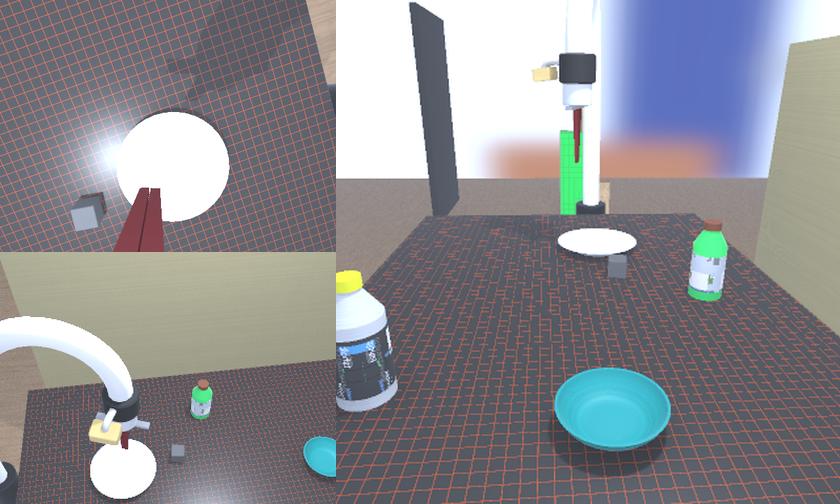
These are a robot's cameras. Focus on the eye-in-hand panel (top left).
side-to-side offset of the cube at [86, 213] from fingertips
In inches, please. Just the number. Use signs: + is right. -4
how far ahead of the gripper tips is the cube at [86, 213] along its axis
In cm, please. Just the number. 16
